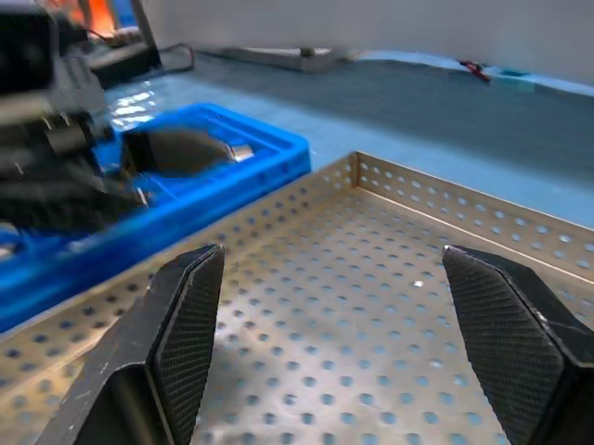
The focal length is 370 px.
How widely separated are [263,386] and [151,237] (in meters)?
0.123

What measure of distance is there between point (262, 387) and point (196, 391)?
13.8cm

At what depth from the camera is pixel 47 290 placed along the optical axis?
0.715ft

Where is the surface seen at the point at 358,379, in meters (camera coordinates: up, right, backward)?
(-0.087, 0.037, -0.202)

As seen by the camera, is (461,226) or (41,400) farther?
(461,226)

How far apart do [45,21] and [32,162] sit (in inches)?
2.45

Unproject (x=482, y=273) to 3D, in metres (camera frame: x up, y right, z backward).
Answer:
(-0.012, 0.044, -0.083)

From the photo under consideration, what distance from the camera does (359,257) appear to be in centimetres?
29.0

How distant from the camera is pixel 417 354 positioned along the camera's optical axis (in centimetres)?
21.3

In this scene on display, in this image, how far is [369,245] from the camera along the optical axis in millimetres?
299

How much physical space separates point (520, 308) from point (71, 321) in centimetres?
23.6

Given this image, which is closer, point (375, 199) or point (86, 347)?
point (86, 347)

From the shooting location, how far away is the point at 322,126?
51.2cm

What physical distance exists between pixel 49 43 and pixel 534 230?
308 mm

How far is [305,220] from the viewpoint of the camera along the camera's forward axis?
33.6 cm

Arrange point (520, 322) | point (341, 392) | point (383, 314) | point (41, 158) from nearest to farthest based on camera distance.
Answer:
point (520, 322), point (41, 158), point (341, 392), point (383, 314)

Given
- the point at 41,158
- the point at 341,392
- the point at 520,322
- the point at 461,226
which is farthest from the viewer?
the point at 461,226

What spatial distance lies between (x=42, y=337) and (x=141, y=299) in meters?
0.188

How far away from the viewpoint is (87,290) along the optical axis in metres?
0.232

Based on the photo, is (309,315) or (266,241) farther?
(266,241)

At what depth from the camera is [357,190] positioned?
1.180 ft

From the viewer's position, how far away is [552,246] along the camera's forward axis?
25.0cm

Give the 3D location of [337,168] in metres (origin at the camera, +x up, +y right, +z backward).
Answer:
(0.050, 0.042, -0.338)
